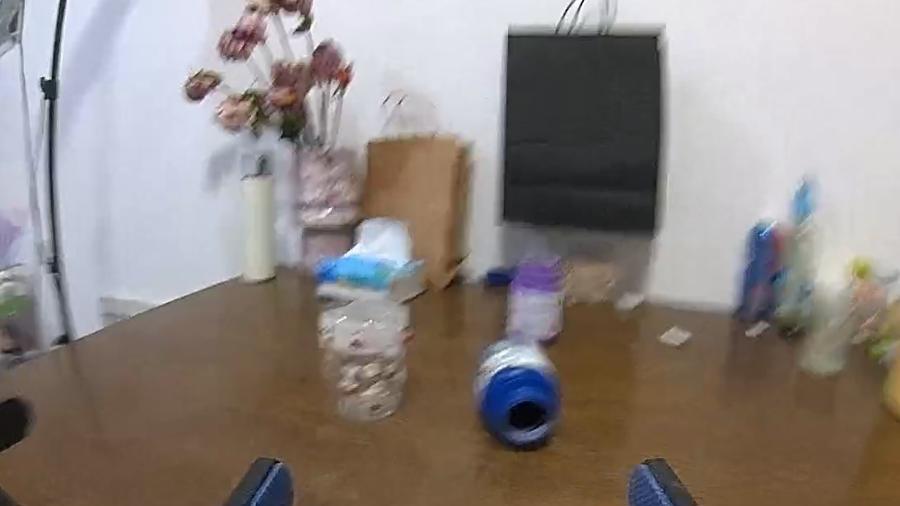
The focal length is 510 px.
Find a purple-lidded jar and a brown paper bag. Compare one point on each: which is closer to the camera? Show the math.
Purple-lidded jar: at (534, 317), depth ≈ 60.1 cm
Brown paper bag: at (420, 175), depth ≈ 84.3 cm
Comparison: 60.1 < 84.3
Closer to the camera: purple-lidded jar
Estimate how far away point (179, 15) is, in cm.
94.8
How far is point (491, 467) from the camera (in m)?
0.36
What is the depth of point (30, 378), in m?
0.43
